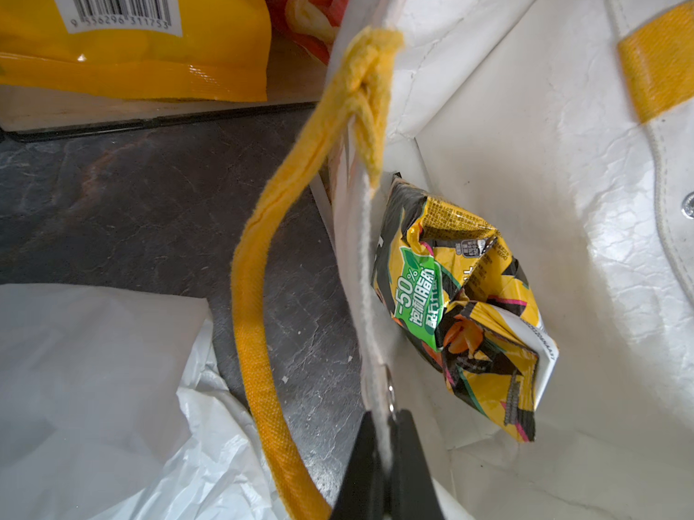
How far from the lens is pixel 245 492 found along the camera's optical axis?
20.2cm

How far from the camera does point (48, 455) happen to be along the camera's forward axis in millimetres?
120

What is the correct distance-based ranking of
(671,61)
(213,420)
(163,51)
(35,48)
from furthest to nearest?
1. (213,420)
2. (163,51)
3. (35,48)
4. (671,61)

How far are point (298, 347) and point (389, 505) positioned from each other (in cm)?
18.0

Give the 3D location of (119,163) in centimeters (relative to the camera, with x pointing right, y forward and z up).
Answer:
(-14.5, 22.0, 5.9)

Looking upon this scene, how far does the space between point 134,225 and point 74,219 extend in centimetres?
2.8

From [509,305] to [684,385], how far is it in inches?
3.86

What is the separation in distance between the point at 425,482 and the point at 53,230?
0.235m

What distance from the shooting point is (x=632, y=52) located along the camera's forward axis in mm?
131

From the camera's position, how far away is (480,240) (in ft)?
0.550

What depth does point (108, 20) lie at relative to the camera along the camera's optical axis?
153 millimetres

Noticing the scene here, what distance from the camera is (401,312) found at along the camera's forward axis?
19.0 centimetres

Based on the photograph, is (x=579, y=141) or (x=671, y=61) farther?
(x=579, y=141)

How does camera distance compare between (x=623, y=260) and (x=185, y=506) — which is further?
(x=185, y=506)

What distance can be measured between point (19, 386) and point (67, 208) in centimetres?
12.3

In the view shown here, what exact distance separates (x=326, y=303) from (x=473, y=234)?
13.3cm

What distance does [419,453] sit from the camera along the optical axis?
7.4 cm

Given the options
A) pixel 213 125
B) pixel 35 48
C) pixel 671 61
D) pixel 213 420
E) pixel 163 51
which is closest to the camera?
pixel 671 61

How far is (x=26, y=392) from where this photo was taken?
0.393ft

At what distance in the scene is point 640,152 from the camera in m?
0.143

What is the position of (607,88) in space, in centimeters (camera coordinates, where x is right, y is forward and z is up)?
(13.7, 14.4, 8.4)

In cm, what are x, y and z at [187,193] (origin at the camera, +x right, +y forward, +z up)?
(-11.0, 23.3, 4.4)

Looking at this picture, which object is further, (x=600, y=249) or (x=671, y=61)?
(x=600, y=249)
